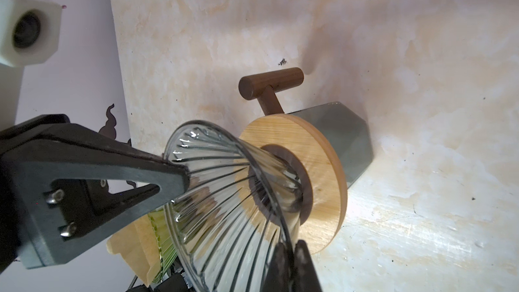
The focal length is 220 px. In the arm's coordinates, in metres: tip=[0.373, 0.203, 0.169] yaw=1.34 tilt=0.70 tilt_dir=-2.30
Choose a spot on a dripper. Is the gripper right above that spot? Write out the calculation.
Dripper: at (224, 206)
Where the gripper would land: (339, 202)
Offset right in the picture: about -0.083 m
Offset up in the picture: about -0.017 m
Picture right, in the arm's axes = (cos(yaw), sin(yaw)) = (cos(1.34), sin(1.34)) = (0.229, 0.973)
Picture up, in the arm's axes = (-sin(yaw), cos(yaw)) = (-0.973, 0.229)
Move = offset right * picture right + offset up * picture up = -0.083 * (0.229, 0.973) + (-0.017) * (-0.973, 0.229) = (-0.002, -0.085) m
Target = tip + move = (0.373, 0.203) + (-0.002, -0.085) = (0.371, 0.118) m
Length of the move = sqrt((-0.002)^2 + (-0.085)^2) = 0.085 m
Lined up (within 0.02 m)? 0.085 >= 0.02, so no
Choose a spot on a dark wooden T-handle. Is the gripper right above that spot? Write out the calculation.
Dark wooden T-handle: at (271, 84)
Where the gripper would land: (339, 202)
Offset right in the picture: about -0.082 m
Offset up in the picture: about 0.070 m
Picture right, in the arm's axes = (cos(yaw), sin(yaw)) = (cos(1.34), sin(1.34)) = (0.229, 0.973)
Picture up, in the arm's axes = (-sin(yaw), cos(yaw)) = (-0.973, 0.229)
Move = offset right * picture right + offset up * picture up = -0.082 * (0.229, 0.973) + 0.070 * (-0.973, 0.229) = (-0.087, -0.064) m
Target = tip + move = (0.373, 0.203) + (-0.087, -0.064) = (0.286, 0.139) m
Length of the move = sqrt((-0.087)^2 + (-0.064)^2) = 0.108 m
Lined up (within 0.02 m)? 0.108 >= 0.02, so no
